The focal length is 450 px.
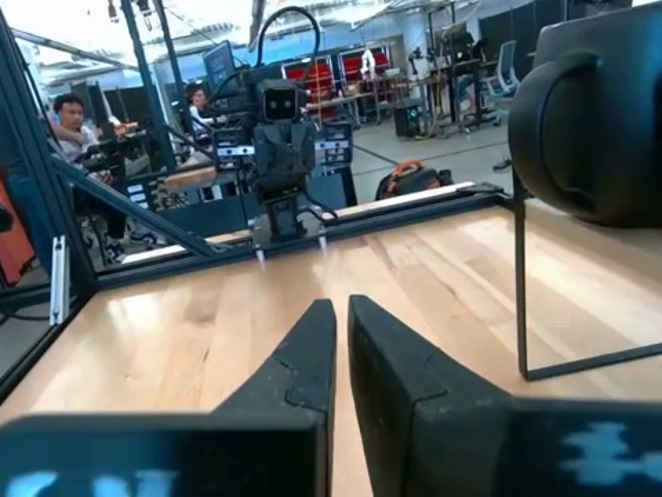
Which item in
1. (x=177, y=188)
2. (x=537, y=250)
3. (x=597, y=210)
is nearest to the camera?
(x=597, y=210)

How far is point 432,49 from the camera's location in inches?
211.63

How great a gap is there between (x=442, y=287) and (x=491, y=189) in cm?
34.5

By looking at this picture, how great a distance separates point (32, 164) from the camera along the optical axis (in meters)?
0.661

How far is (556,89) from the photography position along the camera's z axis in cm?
21.8

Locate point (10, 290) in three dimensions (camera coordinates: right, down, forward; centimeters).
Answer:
(-58.9, 7.7, 76.9)

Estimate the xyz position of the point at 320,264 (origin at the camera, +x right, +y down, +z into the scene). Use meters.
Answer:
(-0.017, 0.024, 0.686)

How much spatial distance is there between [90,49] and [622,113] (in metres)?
4.822

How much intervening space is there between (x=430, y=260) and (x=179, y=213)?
1579 millimetres

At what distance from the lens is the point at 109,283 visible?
744 millimetres

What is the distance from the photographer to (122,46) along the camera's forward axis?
406.9cm

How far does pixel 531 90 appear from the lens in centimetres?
22.0

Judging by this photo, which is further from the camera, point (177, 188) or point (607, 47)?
point (177, 188)

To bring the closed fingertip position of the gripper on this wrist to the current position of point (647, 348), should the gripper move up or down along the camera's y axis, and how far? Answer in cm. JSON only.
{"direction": "down", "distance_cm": 6.4}

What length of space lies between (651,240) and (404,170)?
222.0 centimetres

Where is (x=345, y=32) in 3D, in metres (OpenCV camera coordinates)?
(0.154, -2.445, 5.103)

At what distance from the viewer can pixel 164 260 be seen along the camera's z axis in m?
0.786

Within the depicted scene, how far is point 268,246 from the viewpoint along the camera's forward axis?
2.449ft

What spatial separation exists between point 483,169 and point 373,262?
3.985 m

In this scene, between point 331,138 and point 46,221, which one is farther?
point 46,221

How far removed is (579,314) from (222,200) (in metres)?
1.732

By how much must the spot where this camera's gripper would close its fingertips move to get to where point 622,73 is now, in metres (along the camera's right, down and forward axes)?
(0.129, -0.096, 0.101)

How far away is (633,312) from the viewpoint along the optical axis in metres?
0.439

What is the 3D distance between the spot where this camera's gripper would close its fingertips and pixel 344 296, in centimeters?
46.2

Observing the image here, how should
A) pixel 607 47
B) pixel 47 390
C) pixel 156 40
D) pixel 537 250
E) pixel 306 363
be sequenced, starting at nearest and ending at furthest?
1. pixel 306 363
2. pixel 607 47
3. pixel 47 390
4. pixel 537 250
5. pixel 156 40

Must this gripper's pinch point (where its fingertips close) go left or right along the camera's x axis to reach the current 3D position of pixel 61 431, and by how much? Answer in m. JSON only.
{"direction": "left", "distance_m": 0.021}
